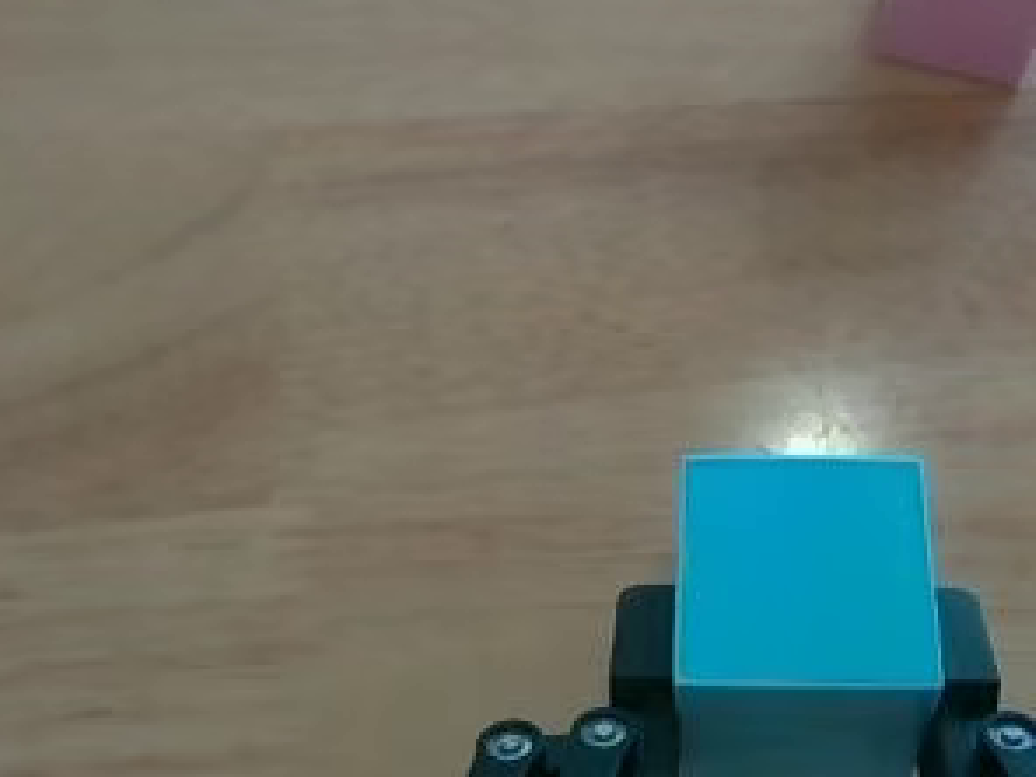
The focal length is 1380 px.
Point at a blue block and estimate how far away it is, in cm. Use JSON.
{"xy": [810, 673], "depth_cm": 15.2}
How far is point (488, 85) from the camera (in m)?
0.257
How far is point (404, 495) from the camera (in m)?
0.203
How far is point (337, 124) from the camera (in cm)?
24.6
